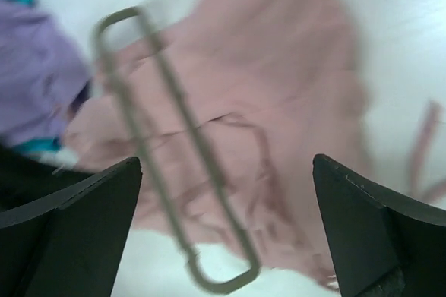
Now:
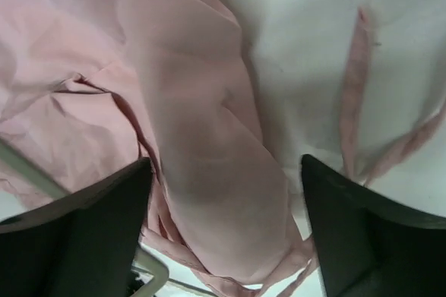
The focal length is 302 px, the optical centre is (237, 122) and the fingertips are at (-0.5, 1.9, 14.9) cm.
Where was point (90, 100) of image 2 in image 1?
[234, 130]
